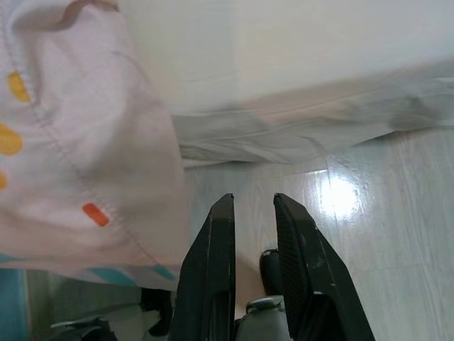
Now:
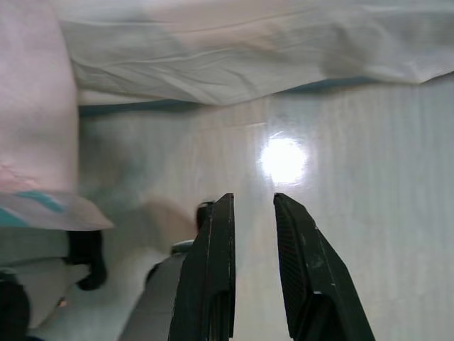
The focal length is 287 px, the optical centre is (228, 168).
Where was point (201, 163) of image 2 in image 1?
[263, 212]
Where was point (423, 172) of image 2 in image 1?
out of view
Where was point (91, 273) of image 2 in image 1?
[161, 320]
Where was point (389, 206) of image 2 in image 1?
out of view
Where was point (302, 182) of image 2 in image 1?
[369, 229]
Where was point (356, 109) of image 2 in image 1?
[424, 152]
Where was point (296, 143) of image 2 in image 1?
[360, 189]
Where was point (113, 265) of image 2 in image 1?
hidden
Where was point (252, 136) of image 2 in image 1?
[313, 184]
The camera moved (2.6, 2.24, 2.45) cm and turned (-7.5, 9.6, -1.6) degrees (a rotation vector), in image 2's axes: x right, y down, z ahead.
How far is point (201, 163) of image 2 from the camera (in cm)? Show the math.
Same point in image 1: (263, 212)
Lens distortion: small
With the camera's turn undone = (263, 212) rotated by (7.5, -9.6, 1.6) degrees = (214, 174)
Shift in x = 214 - 201 = 13 px
Pixels from centre = 214 - 228 = -14 px
Depth = (focal length * move right - pixels from centre * move ahead) / shift = (287 * 2.6 - (-14) * 2.45) / 13 = (746.2 - (-34.3)) / 13 = 780.5 / 13 = 60.0 cm
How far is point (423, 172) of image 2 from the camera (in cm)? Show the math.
Same point in image 1: out of view, so can't triangulate
Depth by eye ≈ 62.2 cm
